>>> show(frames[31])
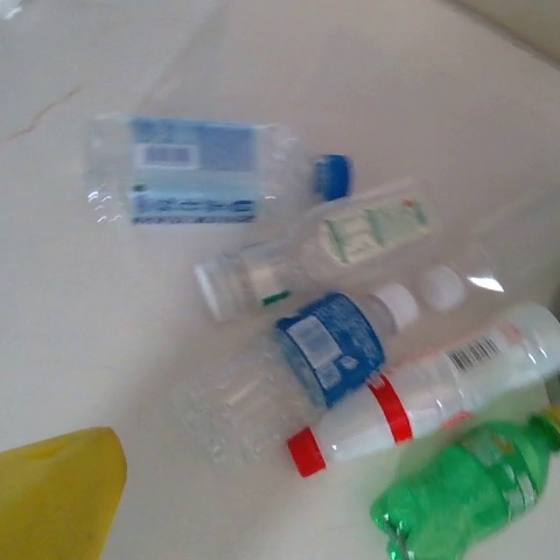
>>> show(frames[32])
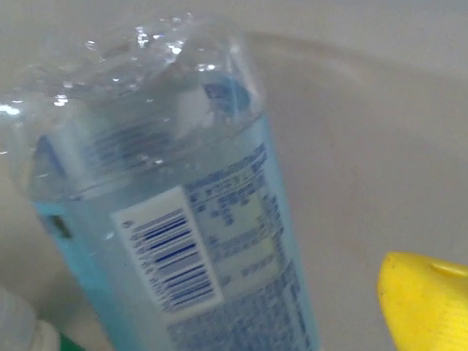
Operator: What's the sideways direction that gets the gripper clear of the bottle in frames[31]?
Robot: Left.
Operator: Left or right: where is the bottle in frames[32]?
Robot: Left.
